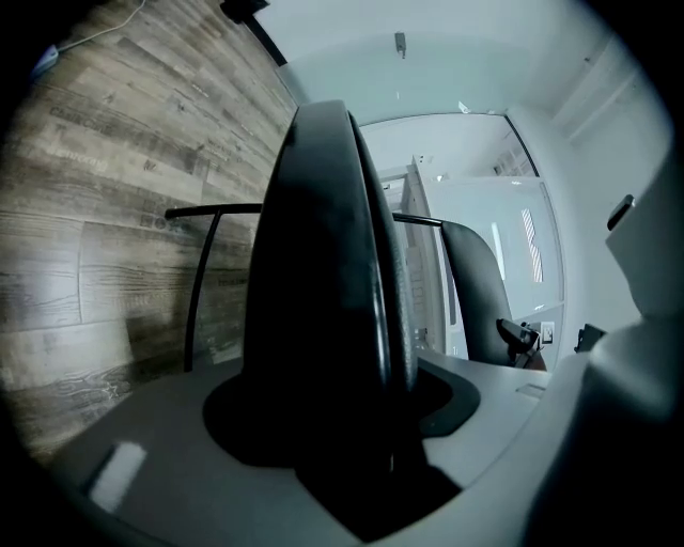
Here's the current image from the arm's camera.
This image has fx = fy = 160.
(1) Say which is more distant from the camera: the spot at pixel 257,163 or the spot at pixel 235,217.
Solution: spot at pixel 257,163
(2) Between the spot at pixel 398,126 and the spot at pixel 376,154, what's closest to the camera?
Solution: spot at pixel 398,126
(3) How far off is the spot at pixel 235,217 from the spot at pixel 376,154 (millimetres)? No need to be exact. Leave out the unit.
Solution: 2545
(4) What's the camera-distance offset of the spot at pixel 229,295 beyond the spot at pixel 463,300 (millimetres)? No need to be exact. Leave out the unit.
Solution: 144
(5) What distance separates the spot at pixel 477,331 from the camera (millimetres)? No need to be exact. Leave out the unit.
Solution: 297
